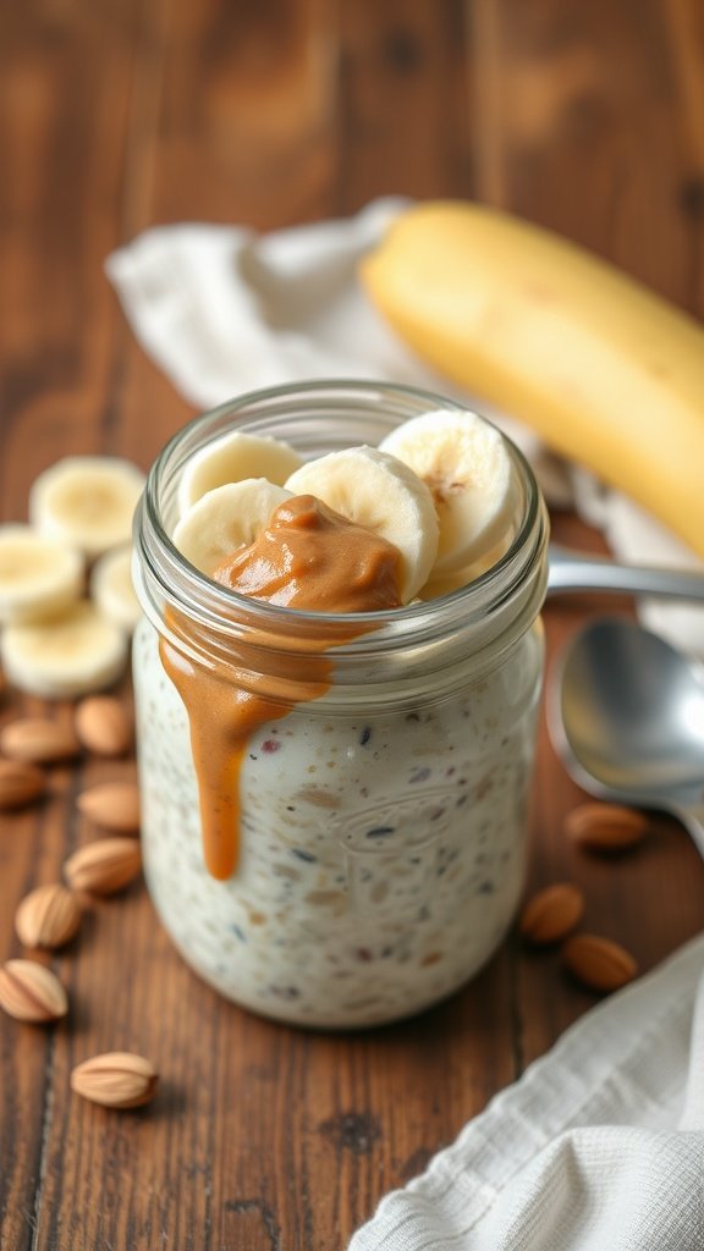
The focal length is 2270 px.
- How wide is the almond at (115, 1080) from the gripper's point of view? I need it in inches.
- 0.5in.
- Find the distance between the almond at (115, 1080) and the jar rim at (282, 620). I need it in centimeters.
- 13.2cm.
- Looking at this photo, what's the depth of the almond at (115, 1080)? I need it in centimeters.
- 52.1cm.
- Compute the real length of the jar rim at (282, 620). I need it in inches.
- 3.4in.
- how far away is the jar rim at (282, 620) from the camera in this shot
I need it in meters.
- 0.453m.
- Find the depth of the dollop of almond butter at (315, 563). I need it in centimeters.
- 46.0cm.
